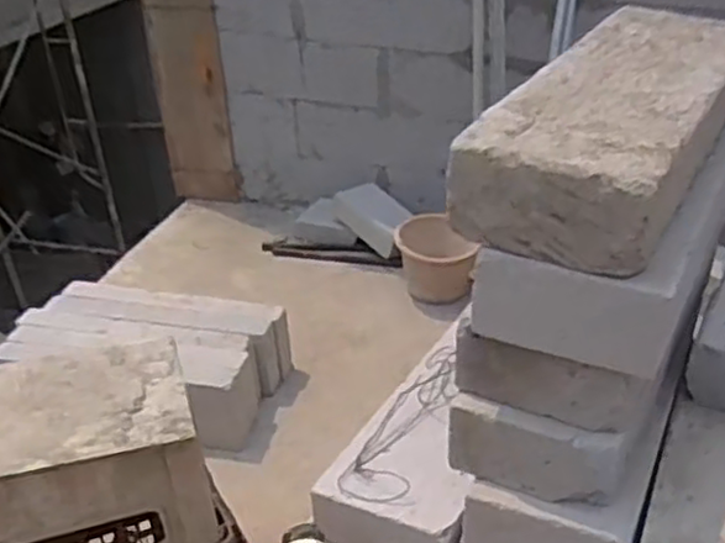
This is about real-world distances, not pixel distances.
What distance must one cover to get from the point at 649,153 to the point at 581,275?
0.422ft

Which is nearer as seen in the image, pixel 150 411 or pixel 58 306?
pixel 150 411

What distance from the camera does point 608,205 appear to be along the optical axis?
2.396 feet

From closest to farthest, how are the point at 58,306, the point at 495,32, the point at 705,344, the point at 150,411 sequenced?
the point at 705,344 → the point at 150,411 → the point at 58,306 → the point at 495,32

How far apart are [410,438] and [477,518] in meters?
0.241

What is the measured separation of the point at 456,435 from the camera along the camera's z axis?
3.091ft

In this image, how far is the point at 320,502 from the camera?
1086 mm

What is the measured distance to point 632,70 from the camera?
3.227 feet

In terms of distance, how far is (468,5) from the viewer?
2.775m

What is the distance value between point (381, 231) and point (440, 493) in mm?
1832

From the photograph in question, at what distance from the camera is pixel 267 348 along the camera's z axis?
7.422ft

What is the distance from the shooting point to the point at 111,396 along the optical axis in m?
1.389

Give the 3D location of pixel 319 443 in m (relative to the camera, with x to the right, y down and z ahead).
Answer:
(-0.103, 0.428, 2.020)

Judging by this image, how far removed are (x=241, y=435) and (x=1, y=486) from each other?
786mm

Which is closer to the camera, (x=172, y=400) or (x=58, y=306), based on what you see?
(x=172, y=400)

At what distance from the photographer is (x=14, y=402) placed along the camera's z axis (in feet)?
4.537

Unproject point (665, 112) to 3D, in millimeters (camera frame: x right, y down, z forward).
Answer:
(320, -165, 867)

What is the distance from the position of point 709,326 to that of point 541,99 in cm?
41.2

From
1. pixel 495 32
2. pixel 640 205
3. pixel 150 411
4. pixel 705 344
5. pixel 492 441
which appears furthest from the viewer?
pixel 495 32

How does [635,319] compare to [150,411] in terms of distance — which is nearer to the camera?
[635,319]

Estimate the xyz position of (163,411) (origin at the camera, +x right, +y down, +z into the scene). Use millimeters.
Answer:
(-311, 227, 1339)

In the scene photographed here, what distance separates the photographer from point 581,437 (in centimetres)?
86.7

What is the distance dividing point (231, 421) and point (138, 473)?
699 millimetres
